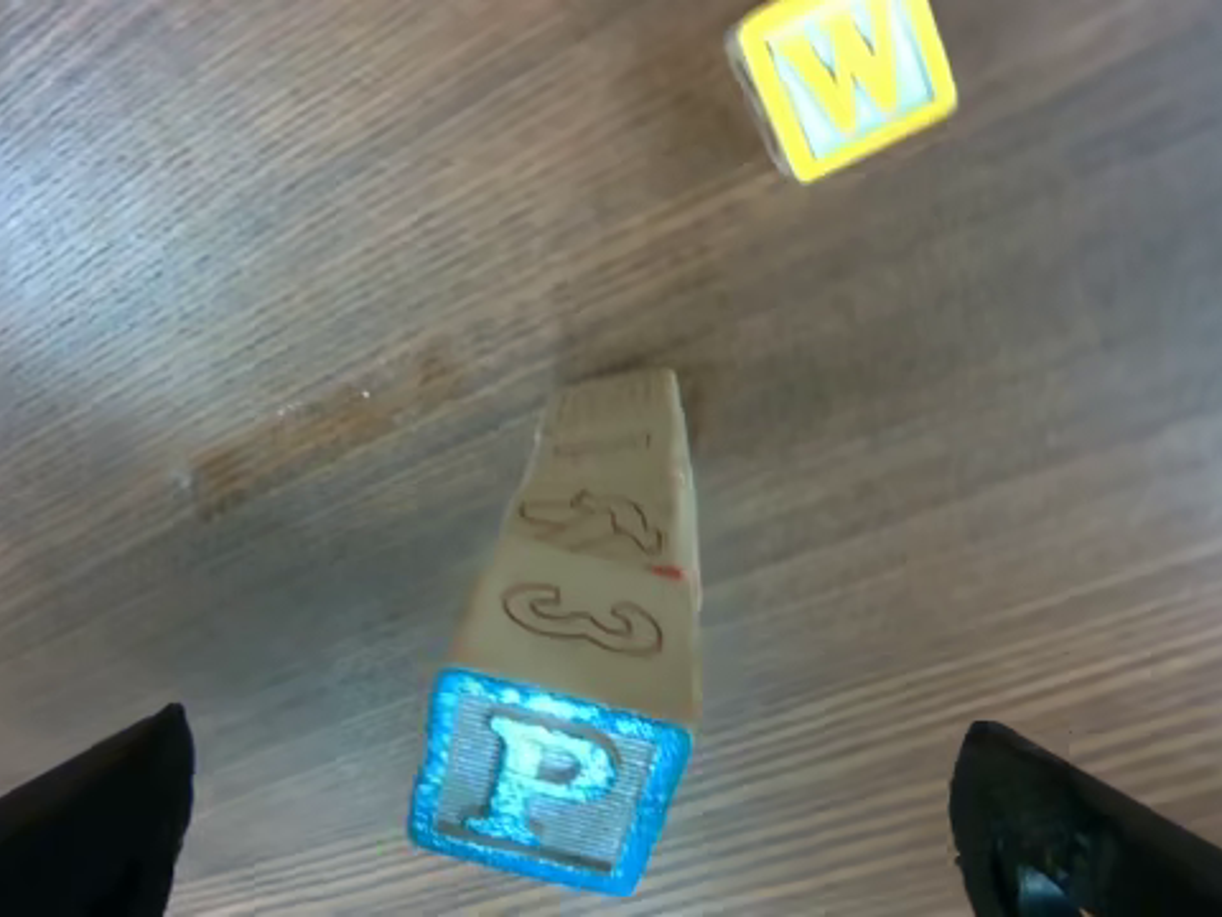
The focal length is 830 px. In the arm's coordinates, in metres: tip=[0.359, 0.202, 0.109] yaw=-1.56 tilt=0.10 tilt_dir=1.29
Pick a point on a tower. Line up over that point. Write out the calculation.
Tower: at (599, 546)
Going straight down, the gripper lands at: (570, 760)
Gap right in the image: about 0.001 m
Gap up in the image: about 0.008 m
Image right, in the arm's axes = (cos(yaw), sin(yaw)) = (cos(-1.56), sin(-1.56)) = (0.011, -1.000)
Image up, in the arm's axes = (-sin(yaw), cos(yaw)) = (1.000, 0.011)
Move = gap right * image right + gap up * image up = 0.001 * (0.011, -1.000) + 0.008 * (1.000, 0.011) = (0.008, -0.001) m
Goal = tip + move = (0.359, 0.202) + (0.008, -0.001) = (0.367, 0.201) m
Distance to move = sqrt(0.008^2 + (-0.001)^2) = 0.008 m
Lined up to begin with (within 0.02 m)? 0.008 < 0.02, so yes
